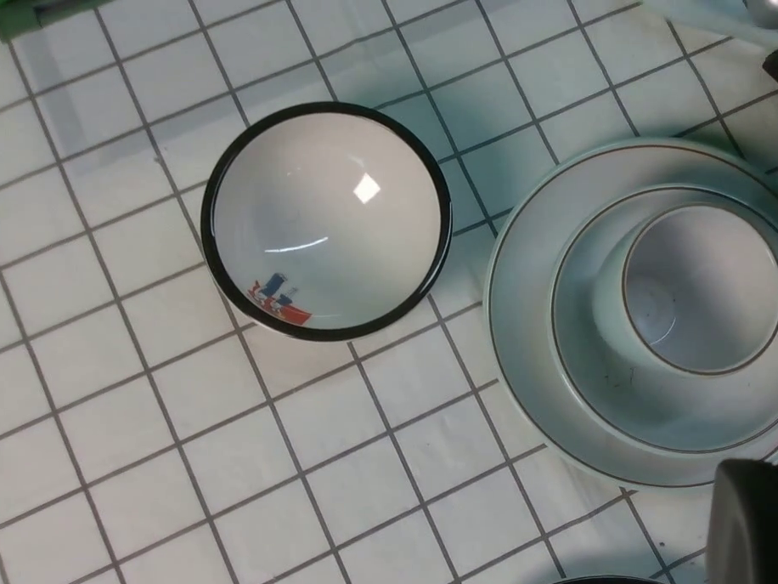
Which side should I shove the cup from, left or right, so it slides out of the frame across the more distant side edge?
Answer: right
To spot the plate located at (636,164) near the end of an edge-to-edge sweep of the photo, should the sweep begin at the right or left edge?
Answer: left
